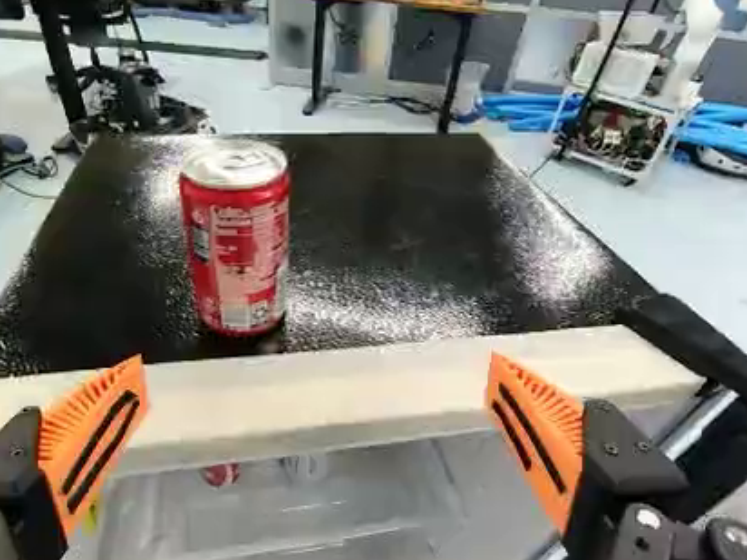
Measured along its longest side, the soda can near (238,236) is about 11.3 cm.
The real-world width of the soda can near (238,236) is close to 5.6 cm.
From the camera's viewpoint, the farther of the soda can near (238,236) and the mini fridge near (426,236) is the mini fridge.
